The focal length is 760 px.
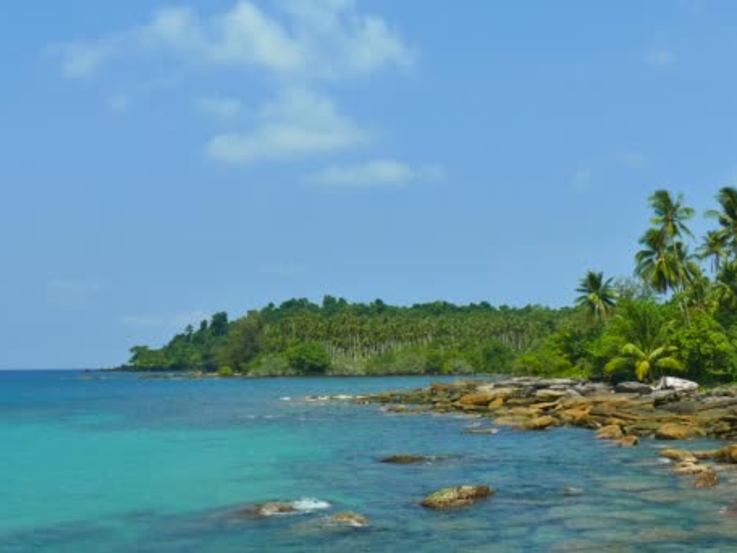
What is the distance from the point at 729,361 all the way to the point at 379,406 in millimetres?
30052

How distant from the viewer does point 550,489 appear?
25231mm

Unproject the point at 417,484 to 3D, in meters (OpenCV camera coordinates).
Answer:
(1.72, 7.24, 26.52)

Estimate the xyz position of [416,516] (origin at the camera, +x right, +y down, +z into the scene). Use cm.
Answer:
(132, 663, 2102)

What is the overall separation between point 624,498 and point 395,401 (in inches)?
2058

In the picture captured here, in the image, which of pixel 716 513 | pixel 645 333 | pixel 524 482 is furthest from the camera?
pixel 645 333

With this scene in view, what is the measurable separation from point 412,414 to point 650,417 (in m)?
20.0

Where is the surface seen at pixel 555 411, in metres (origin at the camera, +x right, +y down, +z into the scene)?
(12.88, 9.31, 52.29)

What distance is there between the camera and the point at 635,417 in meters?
45.7

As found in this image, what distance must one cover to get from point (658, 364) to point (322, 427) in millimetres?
33633

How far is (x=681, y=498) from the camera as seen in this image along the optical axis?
22.3 meters

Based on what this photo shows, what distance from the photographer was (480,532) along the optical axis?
18996 mm

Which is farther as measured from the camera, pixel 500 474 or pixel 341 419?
pixel 341 419

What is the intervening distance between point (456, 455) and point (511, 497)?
416 inches

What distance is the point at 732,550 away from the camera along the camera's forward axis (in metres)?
16.3

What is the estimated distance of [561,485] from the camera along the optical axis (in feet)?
84.3

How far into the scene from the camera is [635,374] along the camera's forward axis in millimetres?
71214

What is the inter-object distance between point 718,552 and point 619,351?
60.1 m

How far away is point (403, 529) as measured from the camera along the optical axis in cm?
1958

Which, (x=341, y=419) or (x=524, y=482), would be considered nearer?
(x=524, y=482)

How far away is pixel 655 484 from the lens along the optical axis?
25.0 m

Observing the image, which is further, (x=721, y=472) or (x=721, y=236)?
(x=721, y=236)

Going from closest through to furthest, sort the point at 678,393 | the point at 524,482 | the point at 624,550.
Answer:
the point at 624,550
the point at 524,482
the point at 678,393
